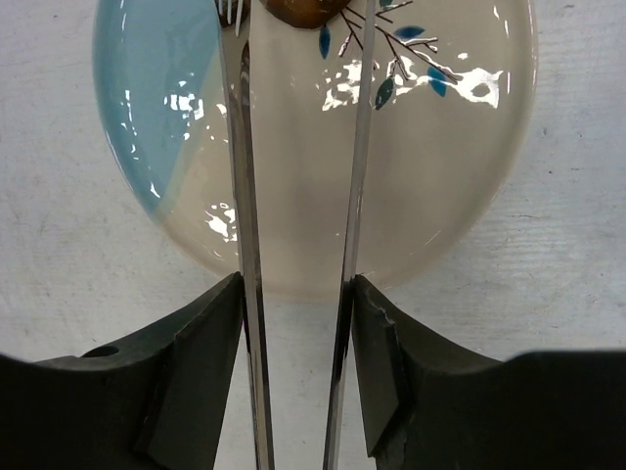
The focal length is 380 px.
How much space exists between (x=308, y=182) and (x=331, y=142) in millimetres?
23

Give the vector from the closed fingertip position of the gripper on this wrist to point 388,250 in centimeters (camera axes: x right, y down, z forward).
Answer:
(4.4, -1.2, 4.3)

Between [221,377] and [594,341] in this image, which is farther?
[594,341]

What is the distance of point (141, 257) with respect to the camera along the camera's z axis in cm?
24.6

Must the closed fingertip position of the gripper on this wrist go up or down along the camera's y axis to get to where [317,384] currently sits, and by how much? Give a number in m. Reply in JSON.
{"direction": "down", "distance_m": 0.074}

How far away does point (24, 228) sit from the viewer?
0.875 feet

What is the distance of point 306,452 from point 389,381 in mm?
219

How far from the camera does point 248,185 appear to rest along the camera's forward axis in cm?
20.2

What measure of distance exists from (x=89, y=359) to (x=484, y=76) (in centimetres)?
16.8

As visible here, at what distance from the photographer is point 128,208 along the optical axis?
23.7 centimetres

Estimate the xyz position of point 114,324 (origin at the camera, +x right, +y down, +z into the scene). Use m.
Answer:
(-0.142, 0.060, 0.272)

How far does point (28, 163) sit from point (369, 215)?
0.734 feet

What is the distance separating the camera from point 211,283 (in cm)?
23.8

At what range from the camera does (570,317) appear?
0.186 metres

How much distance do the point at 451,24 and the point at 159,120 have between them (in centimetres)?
14.9

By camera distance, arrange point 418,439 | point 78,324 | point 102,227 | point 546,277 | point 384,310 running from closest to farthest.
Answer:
point 418,439 < point 384,310 < point 546,277 < point 102,227 < point 78,324

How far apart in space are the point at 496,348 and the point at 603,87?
5.10 inches

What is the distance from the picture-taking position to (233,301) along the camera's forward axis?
0.420 ft

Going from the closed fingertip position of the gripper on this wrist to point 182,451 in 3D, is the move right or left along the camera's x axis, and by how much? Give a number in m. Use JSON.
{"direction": "left", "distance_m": 0.022}

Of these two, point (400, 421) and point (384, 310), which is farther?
point (384, 310)

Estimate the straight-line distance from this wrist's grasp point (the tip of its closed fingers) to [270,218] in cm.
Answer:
6.4

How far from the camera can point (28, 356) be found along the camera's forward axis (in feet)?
1.020

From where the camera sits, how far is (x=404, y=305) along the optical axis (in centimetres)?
20.8

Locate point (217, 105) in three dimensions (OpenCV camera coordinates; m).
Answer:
(-0.048, -0.068, 0.192)

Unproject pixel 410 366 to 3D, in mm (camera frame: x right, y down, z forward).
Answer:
(16, 21, 64)

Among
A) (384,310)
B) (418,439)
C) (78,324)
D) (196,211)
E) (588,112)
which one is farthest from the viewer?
(78,324)
